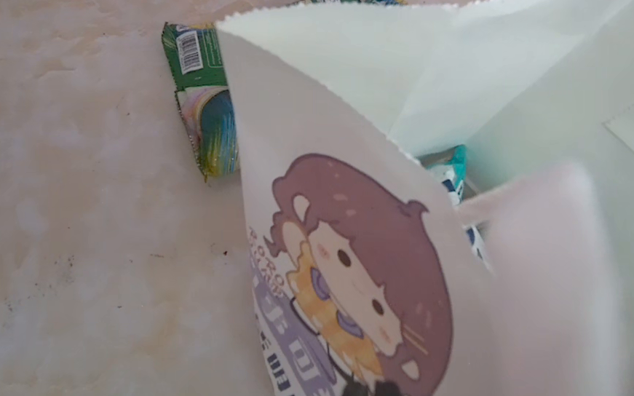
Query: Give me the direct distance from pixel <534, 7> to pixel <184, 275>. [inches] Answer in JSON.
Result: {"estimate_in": 11.2}
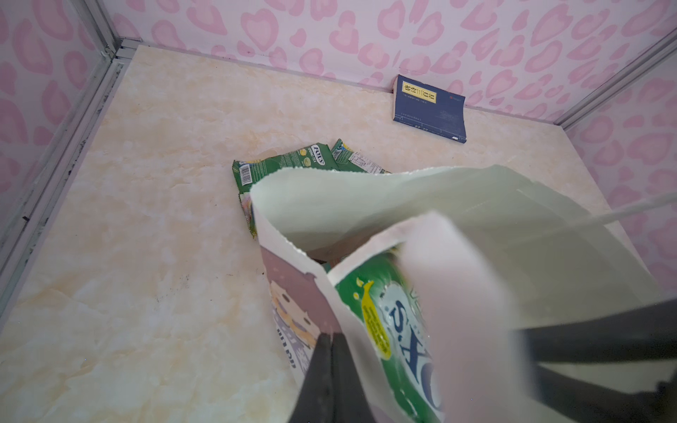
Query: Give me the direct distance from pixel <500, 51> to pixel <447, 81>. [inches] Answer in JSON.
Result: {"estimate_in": 4.6}
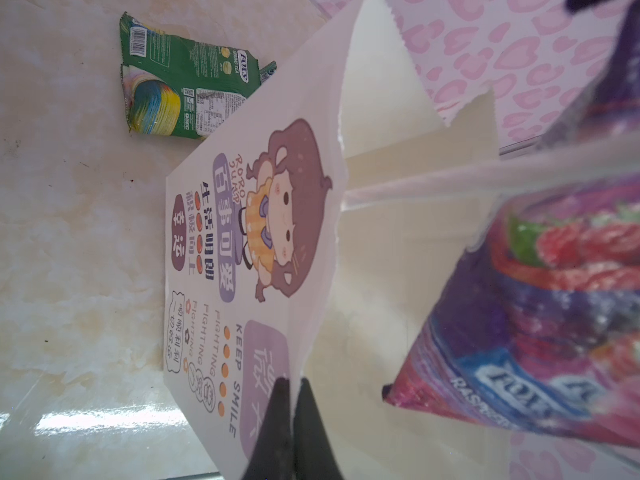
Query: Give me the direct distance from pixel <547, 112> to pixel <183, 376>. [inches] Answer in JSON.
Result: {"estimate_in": 36.7}
